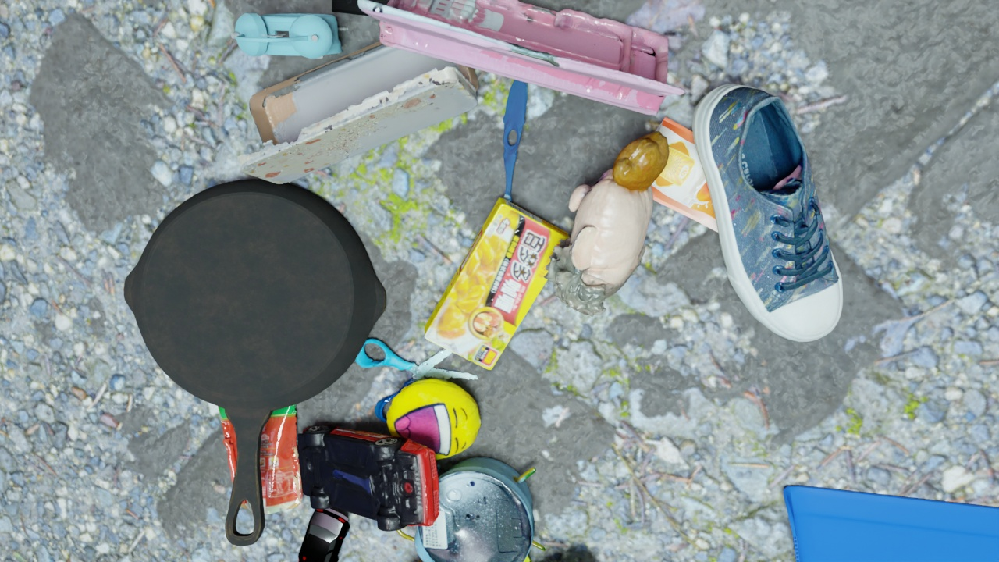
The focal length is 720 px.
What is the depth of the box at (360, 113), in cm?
65.4
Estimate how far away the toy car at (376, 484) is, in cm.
70.9
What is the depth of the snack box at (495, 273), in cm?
67.6
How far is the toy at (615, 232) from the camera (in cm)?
59.9
